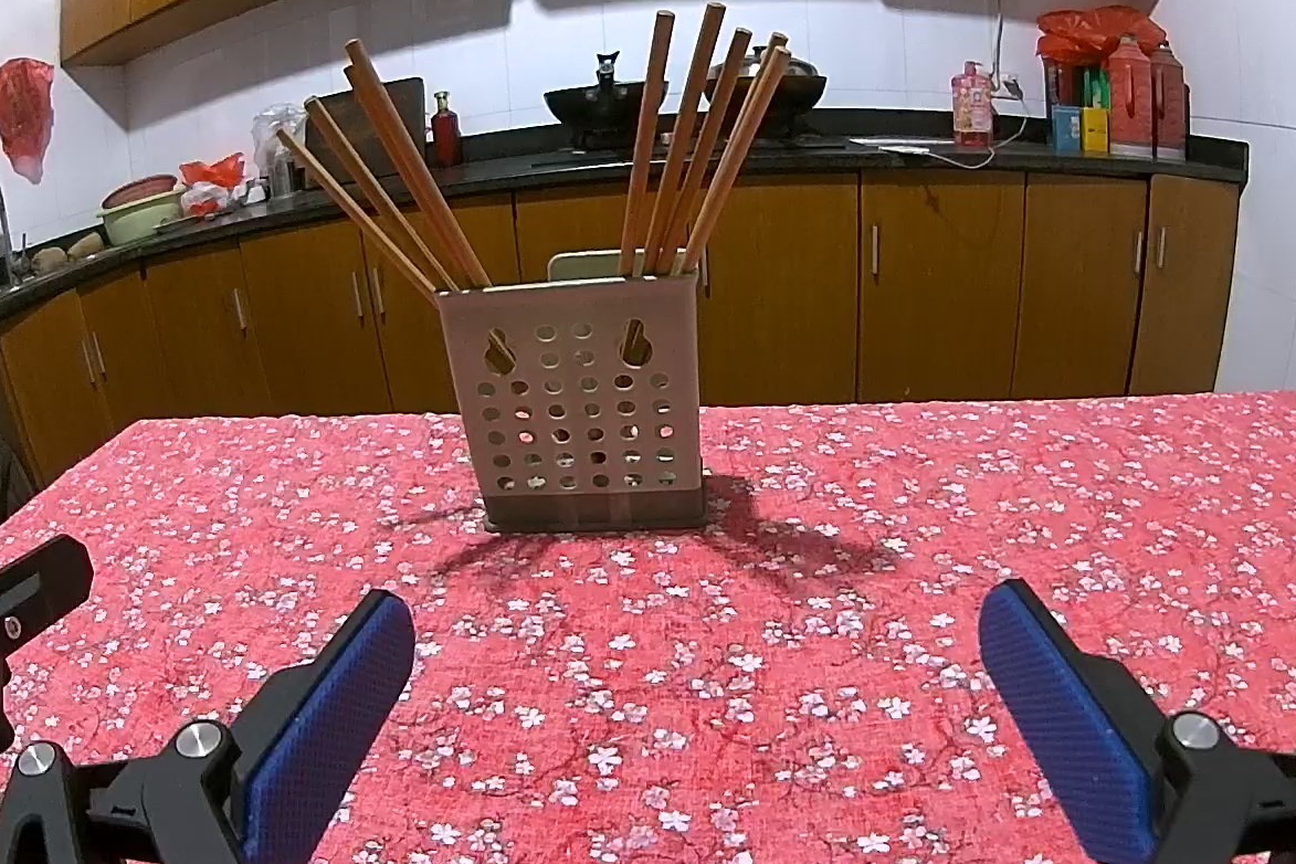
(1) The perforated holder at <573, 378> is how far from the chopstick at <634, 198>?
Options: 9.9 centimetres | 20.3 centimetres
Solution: 9.9 centimetres
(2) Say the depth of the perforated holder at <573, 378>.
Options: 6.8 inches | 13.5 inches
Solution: 13.5 inches
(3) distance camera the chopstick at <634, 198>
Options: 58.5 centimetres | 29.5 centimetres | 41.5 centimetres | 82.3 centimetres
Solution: 29.5 centimetres
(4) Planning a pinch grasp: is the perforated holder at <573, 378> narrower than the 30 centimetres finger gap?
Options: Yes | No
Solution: Yes
